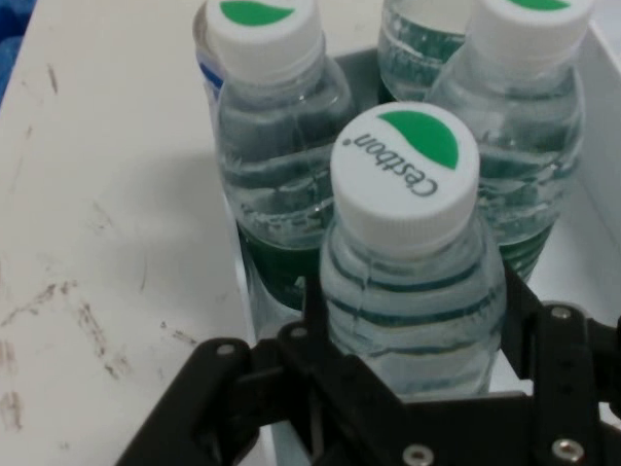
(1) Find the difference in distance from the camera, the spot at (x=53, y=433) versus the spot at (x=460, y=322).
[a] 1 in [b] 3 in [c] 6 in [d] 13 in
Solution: [c]
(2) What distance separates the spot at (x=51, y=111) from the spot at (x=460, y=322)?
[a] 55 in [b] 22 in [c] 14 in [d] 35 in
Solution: [c]
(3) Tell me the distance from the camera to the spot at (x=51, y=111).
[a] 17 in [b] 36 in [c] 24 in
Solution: [a]
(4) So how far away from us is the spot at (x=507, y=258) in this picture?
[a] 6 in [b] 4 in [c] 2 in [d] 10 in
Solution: [d]
